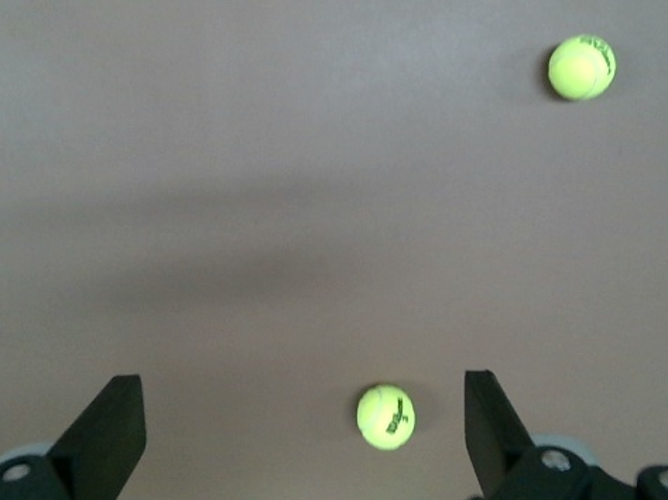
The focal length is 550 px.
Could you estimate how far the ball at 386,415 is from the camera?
62.1 centimetres

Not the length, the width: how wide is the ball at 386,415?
6.5 centimetres

